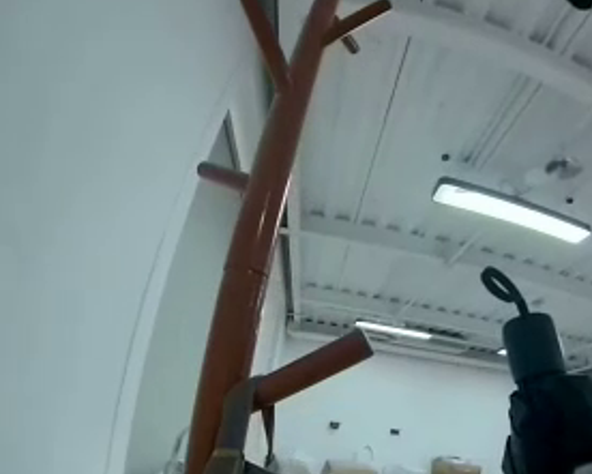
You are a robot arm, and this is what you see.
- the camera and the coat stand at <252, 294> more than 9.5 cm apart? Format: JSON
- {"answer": true}
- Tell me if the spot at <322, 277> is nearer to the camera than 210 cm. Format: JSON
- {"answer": false}
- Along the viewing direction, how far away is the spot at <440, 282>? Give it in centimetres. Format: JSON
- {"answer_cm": 358.0}
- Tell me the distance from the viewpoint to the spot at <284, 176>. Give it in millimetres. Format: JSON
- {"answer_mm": 264}
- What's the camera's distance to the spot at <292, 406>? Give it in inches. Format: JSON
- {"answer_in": 172.4}
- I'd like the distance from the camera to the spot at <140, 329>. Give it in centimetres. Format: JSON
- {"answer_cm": 84.8}
